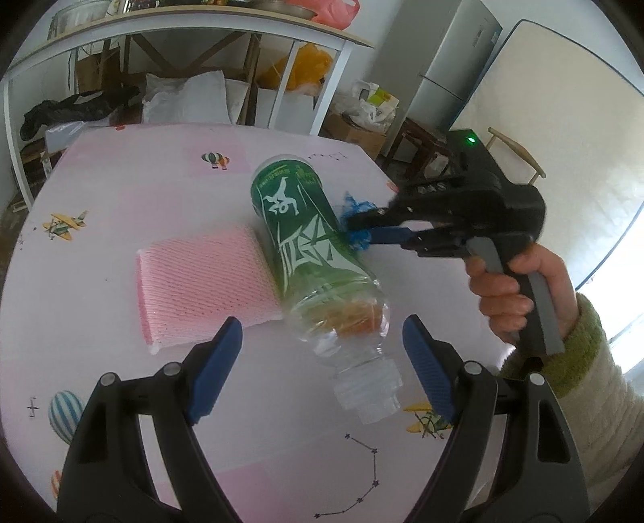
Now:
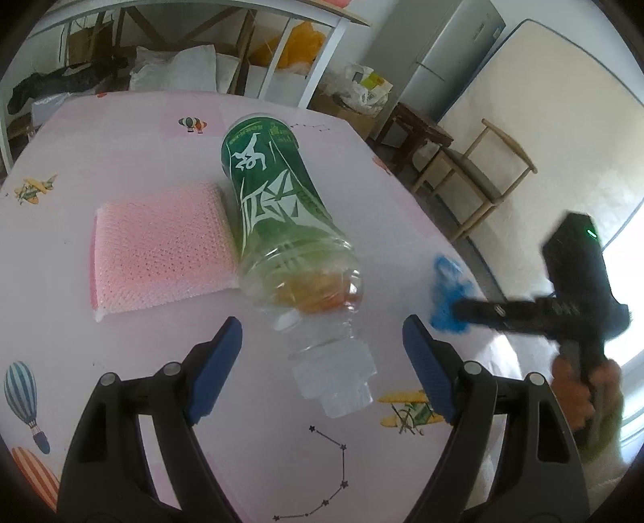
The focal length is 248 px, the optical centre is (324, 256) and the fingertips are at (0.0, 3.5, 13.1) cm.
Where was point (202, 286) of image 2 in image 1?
[249, 320]
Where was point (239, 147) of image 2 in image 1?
[269, 190]
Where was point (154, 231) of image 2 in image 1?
[200, 273]
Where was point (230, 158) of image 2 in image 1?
[262, 201]
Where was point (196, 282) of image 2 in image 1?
[244, 317]
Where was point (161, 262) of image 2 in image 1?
[212, 301]
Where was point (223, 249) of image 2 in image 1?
[267, 287]
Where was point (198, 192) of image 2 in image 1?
[235, 234]
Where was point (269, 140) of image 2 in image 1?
[297, 184]
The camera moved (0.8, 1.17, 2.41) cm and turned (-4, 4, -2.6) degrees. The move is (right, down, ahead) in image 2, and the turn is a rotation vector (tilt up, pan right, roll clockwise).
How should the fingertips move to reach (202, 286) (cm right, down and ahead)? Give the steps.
Same point in image 1: (249, 320)
Lens distortion: too large to triangulate
Depth: about 13.2 cm
Right of the camera: about -7.1 cm
Down from the camera: about 1.7 cm
From the fingertips = (right, down, depth) - fingertips = (-7.1, 1.7, 13.2) - (0.0, 3.5, 13.1) = (-7.1, -1.8, 0.1) cm
Is that point where the fingertips would close? no
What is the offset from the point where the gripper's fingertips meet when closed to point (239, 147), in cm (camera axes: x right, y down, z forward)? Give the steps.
Same point in image 1: (269, 190)
Lens distortion: too large to triangulate
Depth: about 15.8 cm
Right of the camera: about -6.1 cm
Down from the camera: about -7.9 cm
From the fingertips = (right, down, depth) - fingertips = (-6.1, -7.9, 15.8) - (0.0, 3.5, 13.1) = (-6.1, -11.4, 2.7) cm
Is that point where the fingertips would close? no
